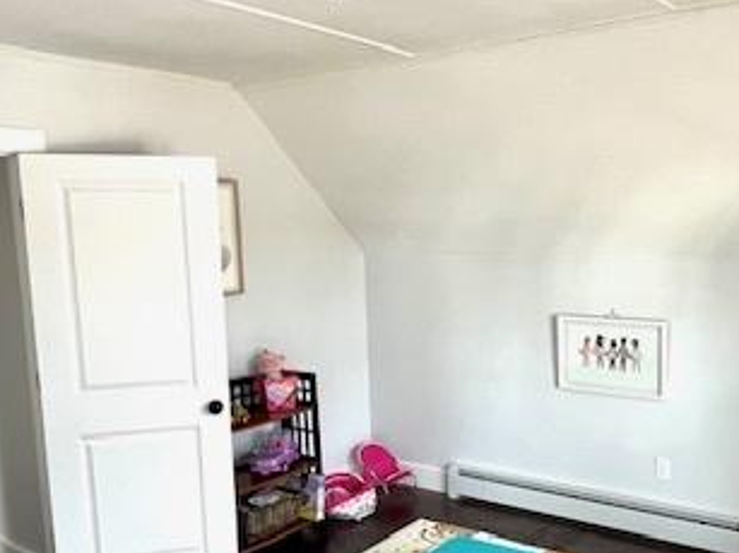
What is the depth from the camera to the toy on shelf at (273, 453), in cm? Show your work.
Opposite edges: (249, 456), (300, 456)
Actual size across the line of sight: about 26.7 cm
Size in pixels = 300 - 249 = 51 px
Focal length: about 780 px
Depth = focal length * actual size / size in pixels = 780 * 26.7 / 51 = 408.4 cm
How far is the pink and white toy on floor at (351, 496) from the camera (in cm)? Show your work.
Opposite edges: (324, 496), (377, 496)
Actual size across the line of sight: about 30.6 cm
Size in pixels = 377 - 324 = 53 px
Depth = focal length * actual size / size in pixels = 780 * 30.6 / 53 = 450.3 cm
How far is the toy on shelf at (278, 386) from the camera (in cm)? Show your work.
Opposite edges: (265, 348), (284, 413)
Actual size across the line of sight: about 36.1 cm
Size in pixels = sqrt((284 - 265)^2 + (413 - 348)^2) = 68 px
Depth = focal length * actual size / size in pixels = 780 * 36.1 / 68 = 414.1 cm
